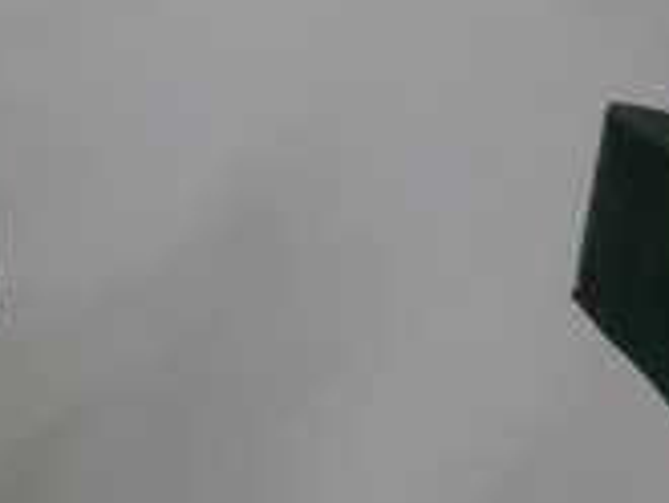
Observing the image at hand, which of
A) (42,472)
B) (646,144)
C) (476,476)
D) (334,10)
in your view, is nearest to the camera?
(646,144)

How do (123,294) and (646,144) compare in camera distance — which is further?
(123,294)

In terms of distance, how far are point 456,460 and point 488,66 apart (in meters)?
0.10

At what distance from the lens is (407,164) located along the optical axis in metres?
0.20

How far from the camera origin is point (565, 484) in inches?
6.92

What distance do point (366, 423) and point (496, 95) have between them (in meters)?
0.09

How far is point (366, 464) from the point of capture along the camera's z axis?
0.539 ft

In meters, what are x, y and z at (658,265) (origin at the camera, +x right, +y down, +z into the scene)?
(0.034, 0.001, 0.098)

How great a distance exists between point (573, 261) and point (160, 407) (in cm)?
9.7

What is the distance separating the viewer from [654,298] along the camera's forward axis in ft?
0.33

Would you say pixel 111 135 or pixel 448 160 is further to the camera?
pixel 448 160

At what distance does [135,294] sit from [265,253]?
0.092 ft

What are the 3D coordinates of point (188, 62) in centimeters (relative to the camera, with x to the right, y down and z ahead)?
(-3.3, -4.2, 19.1)

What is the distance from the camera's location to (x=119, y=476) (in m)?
0.15

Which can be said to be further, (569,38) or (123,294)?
(569,38)

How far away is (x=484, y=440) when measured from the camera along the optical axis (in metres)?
0.17

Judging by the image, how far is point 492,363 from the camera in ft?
0.60

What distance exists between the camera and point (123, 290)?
0.535ft

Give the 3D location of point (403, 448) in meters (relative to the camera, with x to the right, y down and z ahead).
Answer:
(0.012, 0.036, 0.168)

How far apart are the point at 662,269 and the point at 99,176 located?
0.11m

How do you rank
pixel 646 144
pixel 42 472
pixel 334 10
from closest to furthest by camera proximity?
pixel 646 144, pixel 42 472, pixel 334 10

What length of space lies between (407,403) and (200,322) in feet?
0.14

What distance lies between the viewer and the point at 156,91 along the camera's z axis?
18.5cm
